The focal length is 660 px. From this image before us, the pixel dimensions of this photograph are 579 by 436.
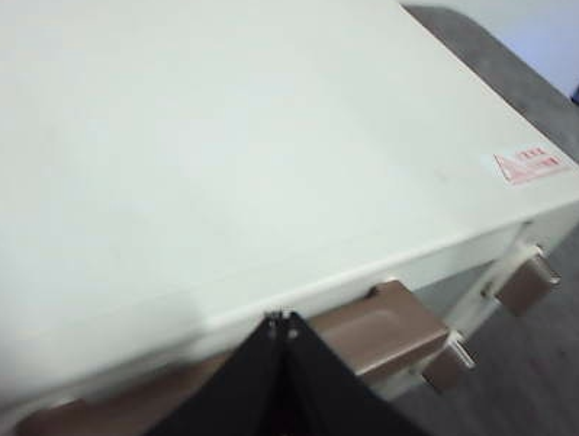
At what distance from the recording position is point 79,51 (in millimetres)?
252

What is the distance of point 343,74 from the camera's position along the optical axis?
313 mm

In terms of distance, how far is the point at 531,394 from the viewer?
50.5 cm

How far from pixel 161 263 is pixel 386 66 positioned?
0.20 metres

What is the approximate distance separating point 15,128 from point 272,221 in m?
0.09

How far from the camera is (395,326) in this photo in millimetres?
217

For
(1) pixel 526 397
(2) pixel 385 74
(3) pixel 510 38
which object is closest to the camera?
(2) pixel 385 74

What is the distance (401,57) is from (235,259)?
19.7 cm

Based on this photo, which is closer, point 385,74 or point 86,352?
point 86,352

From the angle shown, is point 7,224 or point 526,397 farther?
point 526,397

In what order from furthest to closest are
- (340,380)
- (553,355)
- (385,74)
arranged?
(553,355)
(385,74)
(340,380)

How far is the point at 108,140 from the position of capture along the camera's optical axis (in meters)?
0.22

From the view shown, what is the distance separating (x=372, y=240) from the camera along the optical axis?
0.750 ft

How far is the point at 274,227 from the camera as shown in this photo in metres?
0.22

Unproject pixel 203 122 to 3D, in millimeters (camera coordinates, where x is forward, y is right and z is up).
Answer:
(245, -32, 36)

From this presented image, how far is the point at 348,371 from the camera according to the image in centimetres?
10.4

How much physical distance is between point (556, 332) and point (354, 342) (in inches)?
16.62

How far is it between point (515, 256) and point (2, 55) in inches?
9.27

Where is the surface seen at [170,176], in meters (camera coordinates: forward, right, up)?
(0.216, -0.039, 0.014)

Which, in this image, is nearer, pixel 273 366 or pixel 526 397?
pixel 273 366

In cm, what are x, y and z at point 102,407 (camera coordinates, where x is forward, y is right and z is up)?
(16.5, -4.6, -4.7)

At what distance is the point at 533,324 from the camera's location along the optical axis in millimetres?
566

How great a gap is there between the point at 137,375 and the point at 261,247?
56 millimetres
